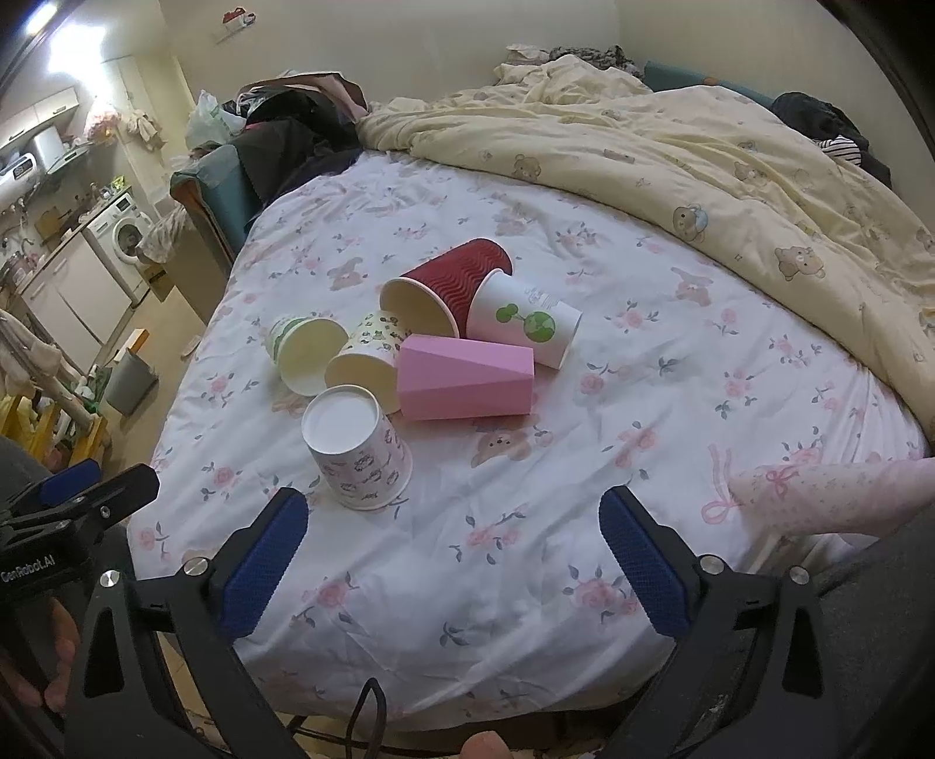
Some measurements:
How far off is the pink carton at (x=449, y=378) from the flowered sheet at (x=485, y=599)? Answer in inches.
5.8
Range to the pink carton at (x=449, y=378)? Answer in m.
0.248
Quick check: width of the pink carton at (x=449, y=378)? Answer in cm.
5.6
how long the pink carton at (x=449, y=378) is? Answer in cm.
9.4
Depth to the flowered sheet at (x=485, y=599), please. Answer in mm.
187
